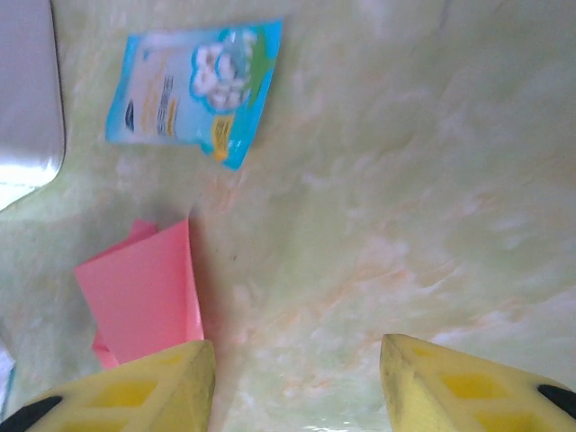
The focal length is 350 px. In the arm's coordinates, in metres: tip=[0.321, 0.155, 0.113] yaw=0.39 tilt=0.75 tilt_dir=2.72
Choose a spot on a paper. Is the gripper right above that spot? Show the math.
Paper: pixel (139, 287)
Going straight down, the gripper lands at: (402, 300)
Gap right in the picture ≈ -0.151 m
Gap up in the picture ≈ 0.005 m
Picture right, in the arm's axes = (cos(yaw), sin(yaw)) = (cos(0.39), sin(0.39)) = (0.925, 0.380)
Picture up, in the arm's axes = (-sin(yaw), cos(yaw)) = (-0.380, 0.925)
Move = gap right × picture right + gap up × picture up = -0.151 × (0.925, 0.380) + 0.005 × (-0.380, 0.925) = (-0.142, -0.053) m
Target = tip + move = (0.321, 0.155) + (-0.142, -0.053) = (0.179, 0.102) m
Length of the move = √((-0.142)² + (-0.053)²) = 0.152 m
Lined up (within 0.02 m)? 0.152 ≥ 0.02, so no
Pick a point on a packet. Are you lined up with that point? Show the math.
Packet: pixel (193, 87)
Going straight down, the gripper lands at: (402, 300)
Gap right in the picture ≈ -0.120 m
Gap up in the picture ≈ 0.134 m
Picture right, in the arm's axes = (cos(yaw), sin(yaw)) = (cos(0.39), sin(0.39)) = (0.925, 0.380)
Picture up, in the arm's axes = (-sin(yaw), cos(yaw)) = (-0.380, 0.925)
Move = gap right × picture right + gap up × picture up = -0.120 × (0.925, 0.380) + 0.134 × (-0.380, 0.925) = (-0.162, 0.078) m
Target = tip + move = (0.321, 0.155) + (-0.162, 0.078) = (0.159, 0.233) m
Length of the move = √((-0.162)² + 0.078²) = 0.180 m
Lined up (within 0.02 m)? 0.180 ≥ 0.02, so no
